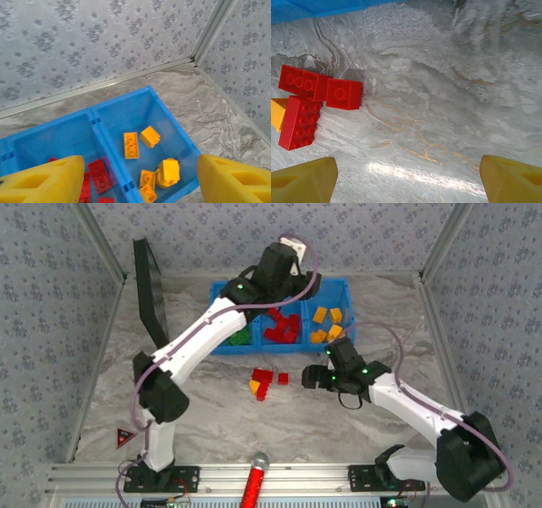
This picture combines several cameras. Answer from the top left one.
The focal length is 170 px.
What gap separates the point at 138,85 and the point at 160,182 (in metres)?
0.304

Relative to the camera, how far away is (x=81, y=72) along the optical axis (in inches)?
19.06

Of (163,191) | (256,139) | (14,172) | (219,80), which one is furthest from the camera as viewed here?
(219,80)

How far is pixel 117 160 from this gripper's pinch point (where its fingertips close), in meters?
0.211

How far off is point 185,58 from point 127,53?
0.294 metres

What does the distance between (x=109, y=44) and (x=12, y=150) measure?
327 millimetres

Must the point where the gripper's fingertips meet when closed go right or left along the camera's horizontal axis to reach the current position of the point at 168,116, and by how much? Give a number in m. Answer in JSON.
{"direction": "right", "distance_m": 0.066}

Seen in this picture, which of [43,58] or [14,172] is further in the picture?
[43,58]

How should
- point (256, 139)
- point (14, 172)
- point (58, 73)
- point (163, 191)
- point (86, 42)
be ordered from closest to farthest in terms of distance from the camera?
point (14, 172) < point (163, 191) < point (86, 42) < point (58, 73) < point (256, 139)

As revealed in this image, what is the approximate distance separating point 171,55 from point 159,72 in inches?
3.92

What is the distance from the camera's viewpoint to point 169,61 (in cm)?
66.4

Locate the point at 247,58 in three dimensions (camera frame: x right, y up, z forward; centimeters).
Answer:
(36.4, 14.3, 54.2)

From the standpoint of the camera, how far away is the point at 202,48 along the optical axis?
2.182ft

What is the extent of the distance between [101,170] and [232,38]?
58.4 cm

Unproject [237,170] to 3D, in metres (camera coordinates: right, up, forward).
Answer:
(0.042, -0.029, 0.070)

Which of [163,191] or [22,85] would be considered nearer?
[163,191]

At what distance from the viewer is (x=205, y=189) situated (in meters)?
0.083

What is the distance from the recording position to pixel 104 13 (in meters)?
0.381

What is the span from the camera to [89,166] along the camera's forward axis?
0.362 m

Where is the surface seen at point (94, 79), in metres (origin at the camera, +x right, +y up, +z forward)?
(-0.138, 0.071, 0.533)

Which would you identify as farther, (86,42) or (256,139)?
(256,139)

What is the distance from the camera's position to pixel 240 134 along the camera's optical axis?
1.630 feet

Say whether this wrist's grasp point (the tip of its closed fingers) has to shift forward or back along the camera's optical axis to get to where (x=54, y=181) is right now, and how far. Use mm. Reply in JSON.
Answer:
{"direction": "back", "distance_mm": 29}

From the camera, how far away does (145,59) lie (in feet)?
1.914

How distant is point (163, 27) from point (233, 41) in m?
0.259

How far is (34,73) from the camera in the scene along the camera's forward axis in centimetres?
41.0

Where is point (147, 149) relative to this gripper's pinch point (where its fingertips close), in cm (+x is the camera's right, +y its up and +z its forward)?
(2.5, -8.7, 33.1)
